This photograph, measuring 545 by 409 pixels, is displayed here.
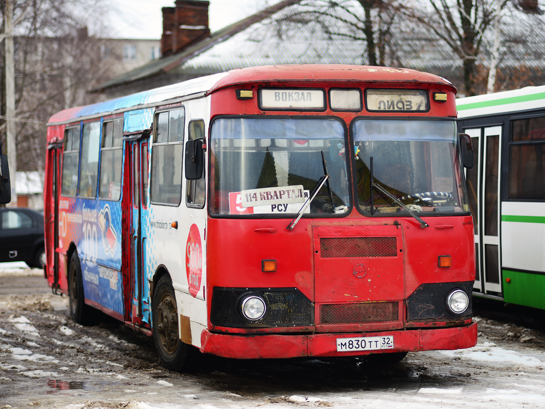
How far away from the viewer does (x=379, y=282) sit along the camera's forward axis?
7.43 m

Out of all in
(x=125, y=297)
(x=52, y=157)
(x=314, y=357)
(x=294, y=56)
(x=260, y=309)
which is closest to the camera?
(x=260, y=309)

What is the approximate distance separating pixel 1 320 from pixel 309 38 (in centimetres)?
1736

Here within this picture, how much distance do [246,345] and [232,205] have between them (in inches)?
45.9

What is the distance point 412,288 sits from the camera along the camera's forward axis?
7.52 metres

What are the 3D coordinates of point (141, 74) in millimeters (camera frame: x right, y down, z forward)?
(-5621, -5552, 37812)

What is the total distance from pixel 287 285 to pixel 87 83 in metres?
43.2

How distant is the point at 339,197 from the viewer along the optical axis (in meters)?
7.50

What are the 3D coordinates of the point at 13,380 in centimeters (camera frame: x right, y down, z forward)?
(-244, 166, 832)

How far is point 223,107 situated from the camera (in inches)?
295

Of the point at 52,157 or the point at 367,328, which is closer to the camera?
the point at 367,328

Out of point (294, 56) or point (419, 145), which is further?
point (294, 56)

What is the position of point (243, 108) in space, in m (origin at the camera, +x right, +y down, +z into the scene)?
(-0.25, -0.82, 7.46)

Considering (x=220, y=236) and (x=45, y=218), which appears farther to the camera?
(x=45, y=218)

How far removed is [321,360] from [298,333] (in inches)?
83.5

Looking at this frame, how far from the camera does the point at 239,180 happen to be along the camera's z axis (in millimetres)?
7374

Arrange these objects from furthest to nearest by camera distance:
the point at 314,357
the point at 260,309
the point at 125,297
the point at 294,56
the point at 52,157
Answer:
the point at 294,56 > the point at 52,157 > the point at 125,297 > the point at 314,357 > the point at 260,309

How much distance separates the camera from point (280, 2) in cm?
2722

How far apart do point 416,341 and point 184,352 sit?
7.49 feet

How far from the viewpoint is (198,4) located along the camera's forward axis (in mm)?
39037

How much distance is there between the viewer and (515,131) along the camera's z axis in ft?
36.9

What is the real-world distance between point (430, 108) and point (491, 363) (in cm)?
280

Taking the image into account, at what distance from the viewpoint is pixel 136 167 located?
10.0 metres
